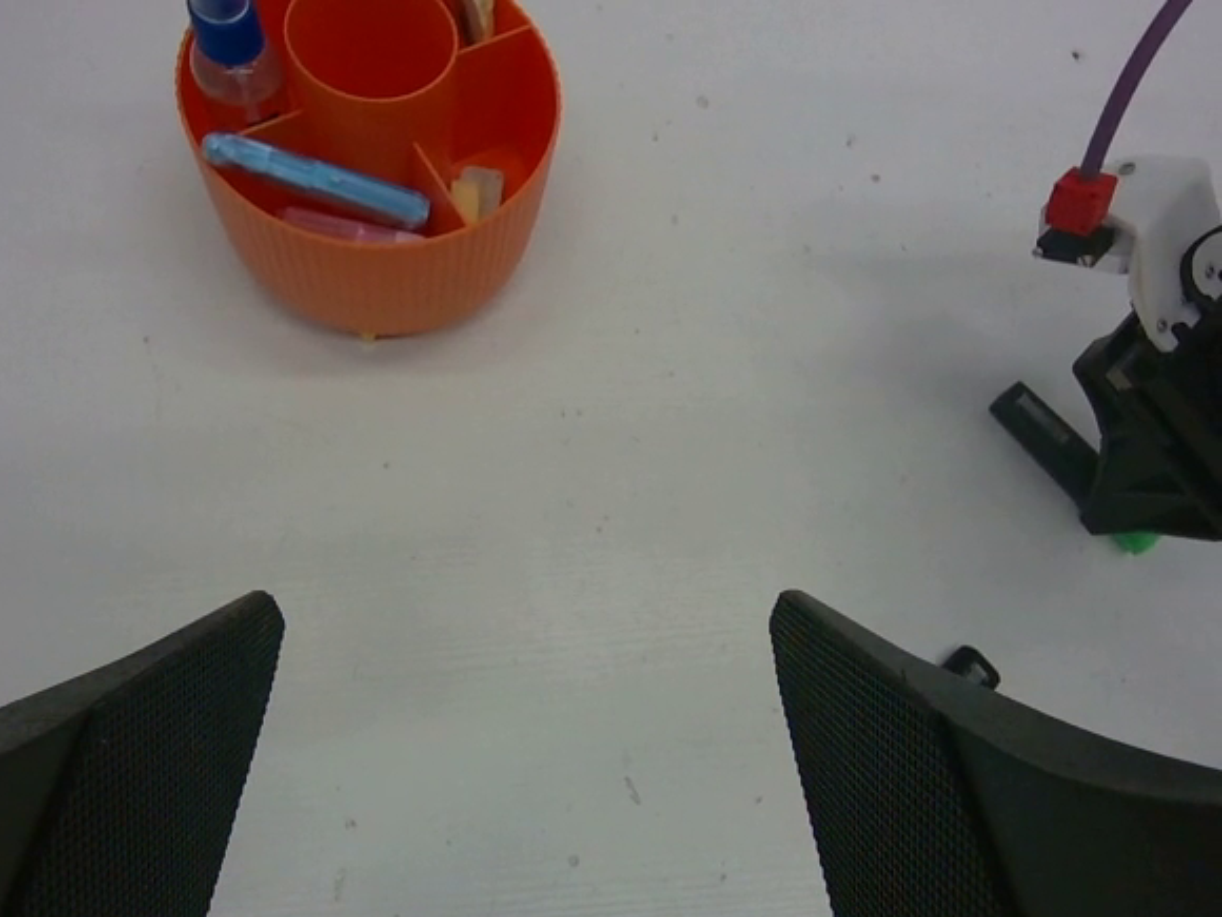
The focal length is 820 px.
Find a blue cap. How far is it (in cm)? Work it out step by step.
Position in the image: (222, 43)
Edge pixels: (194, 33), (262, 33)
Apparent size = 262 - 194 = 68 px
True size: about 2.2 cm
Depth = focal length * true size / apparent size = 820 * 2.2 / 68 = 26.5 cm
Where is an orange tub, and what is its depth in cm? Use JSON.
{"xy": [405, 104], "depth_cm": 29.4}
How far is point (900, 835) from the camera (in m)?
0.097
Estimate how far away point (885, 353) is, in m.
0.437
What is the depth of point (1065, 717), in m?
0.394
